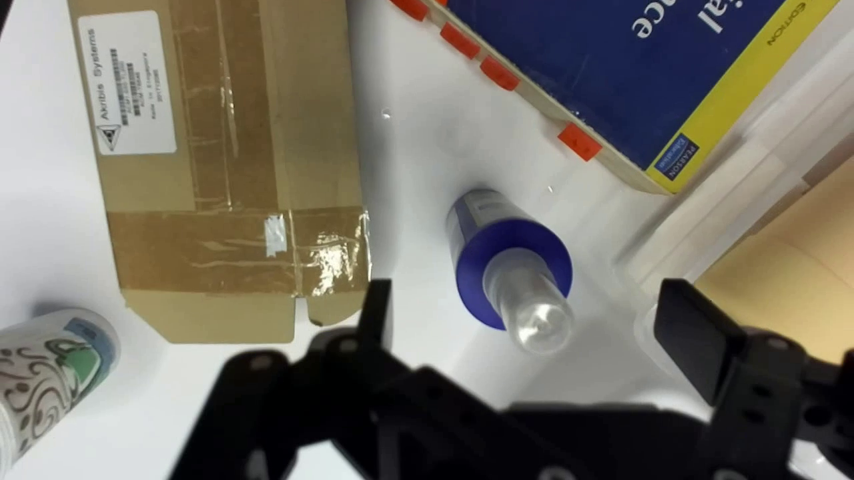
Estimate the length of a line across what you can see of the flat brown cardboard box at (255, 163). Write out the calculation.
Actual span ≈ 15.2 cm
Endpoints: (99, 178), (355, 155)
Span in the image = √((355 − 99)² + (178 − 155)²) = 257 px
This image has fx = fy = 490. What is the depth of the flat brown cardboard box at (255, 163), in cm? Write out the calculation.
Distance from the camera = focal length × actual span ÷ span in the image = 490 × 15.2 ÷ 257 = 29.0 cm
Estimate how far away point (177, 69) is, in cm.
26.8
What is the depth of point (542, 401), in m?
0.380
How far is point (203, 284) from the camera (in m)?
0.292
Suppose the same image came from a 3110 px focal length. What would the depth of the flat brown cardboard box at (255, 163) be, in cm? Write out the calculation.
Distance from the camera = focal length × actual span ÷ span in the image = 3110 × 15.2 ÷ 257 = 183.9 cm
